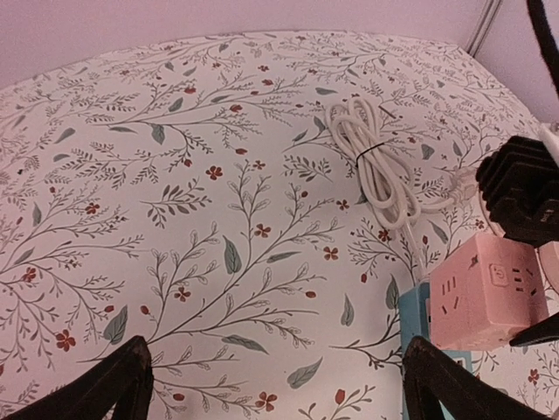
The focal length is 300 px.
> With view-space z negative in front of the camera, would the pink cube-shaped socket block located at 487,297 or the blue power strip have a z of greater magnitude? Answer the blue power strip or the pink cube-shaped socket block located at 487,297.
the blue power strip
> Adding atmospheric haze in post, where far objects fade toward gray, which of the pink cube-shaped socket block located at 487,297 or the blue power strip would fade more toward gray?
the blue power strip
